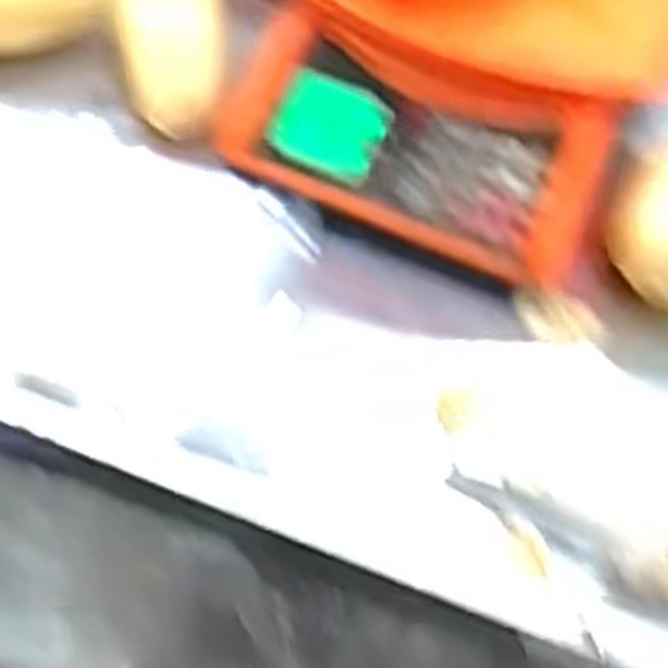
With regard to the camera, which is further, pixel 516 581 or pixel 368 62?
pixel 368 62

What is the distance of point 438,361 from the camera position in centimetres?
76.7

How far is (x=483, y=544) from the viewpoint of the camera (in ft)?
2.136

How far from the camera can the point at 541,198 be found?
764 mm

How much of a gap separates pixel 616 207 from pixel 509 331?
10.0cm

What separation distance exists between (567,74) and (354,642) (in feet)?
1.450

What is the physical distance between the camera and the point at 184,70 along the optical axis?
859 mm

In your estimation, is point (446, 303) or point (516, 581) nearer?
point (516, 581)

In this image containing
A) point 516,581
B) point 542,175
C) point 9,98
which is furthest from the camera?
point 9,98

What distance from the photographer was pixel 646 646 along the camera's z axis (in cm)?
61.3

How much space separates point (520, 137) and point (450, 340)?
0.438 ft

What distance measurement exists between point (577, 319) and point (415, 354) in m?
0.103

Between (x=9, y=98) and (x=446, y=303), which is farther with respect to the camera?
(x=9, y=98)

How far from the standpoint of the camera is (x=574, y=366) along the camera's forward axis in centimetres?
76.4

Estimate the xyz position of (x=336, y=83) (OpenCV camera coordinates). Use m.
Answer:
(0.001, -0.162, 0.794)

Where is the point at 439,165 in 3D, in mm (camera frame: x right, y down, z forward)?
(67, -107, 782)

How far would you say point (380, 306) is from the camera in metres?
0.786

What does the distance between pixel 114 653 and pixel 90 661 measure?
25mm

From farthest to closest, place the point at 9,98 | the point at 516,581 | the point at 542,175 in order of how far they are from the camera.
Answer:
the point at 9,98 > the point at 542,175 > the point at 516,581

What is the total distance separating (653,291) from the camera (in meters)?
0.767

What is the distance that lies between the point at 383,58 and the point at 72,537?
589 millimetres

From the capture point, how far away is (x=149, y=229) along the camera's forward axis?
80.7cm

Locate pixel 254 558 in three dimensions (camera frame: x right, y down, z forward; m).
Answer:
(-0.062, 0.175, 0.933)
